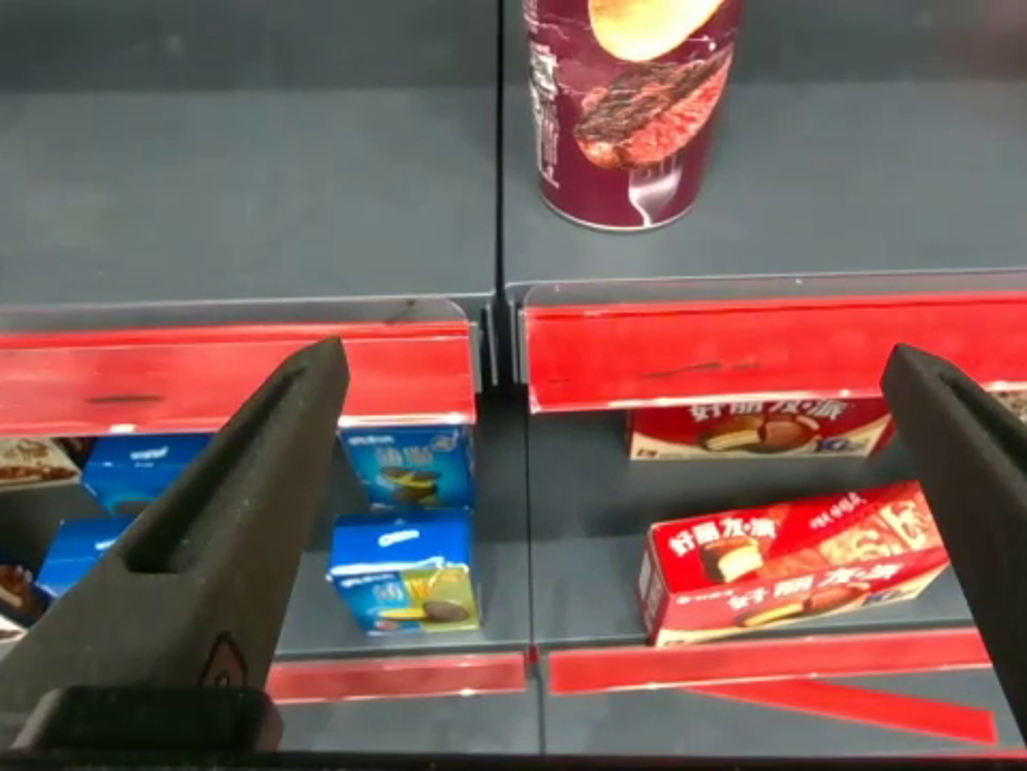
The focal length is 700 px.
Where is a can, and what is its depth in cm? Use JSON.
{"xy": [632, 56], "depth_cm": 20.9}
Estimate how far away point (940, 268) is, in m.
0.25
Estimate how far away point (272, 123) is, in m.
0.31
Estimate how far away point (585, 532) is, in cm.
60.7
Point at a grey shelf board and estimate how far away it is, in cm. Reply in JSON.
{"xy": [215, 157], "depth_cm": 29.5}
